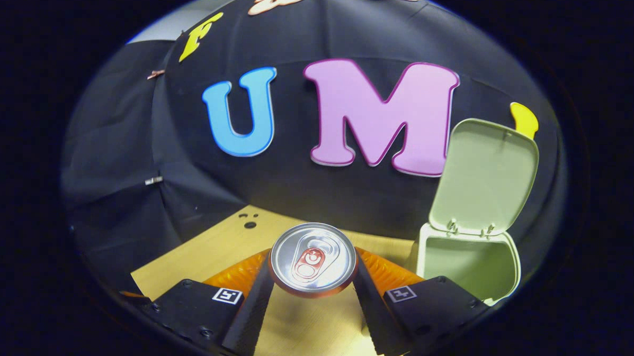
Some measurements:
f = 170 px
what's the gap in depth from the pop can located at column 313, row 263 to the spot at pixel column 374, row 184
Approximately 34.2 cm
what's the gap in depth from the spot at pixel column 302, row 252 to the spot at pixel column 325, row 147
Approximately 32.6 cm
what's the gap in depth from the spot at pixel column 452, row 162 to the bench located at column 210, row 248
Approximately 32.5 cm
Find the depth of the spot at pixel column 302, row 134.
Approximately 42.5 cm
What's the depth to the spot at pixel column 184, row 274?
Approximately 33.5 cm
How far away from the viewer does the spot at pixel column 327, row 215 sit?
Approximately 58.5 cm
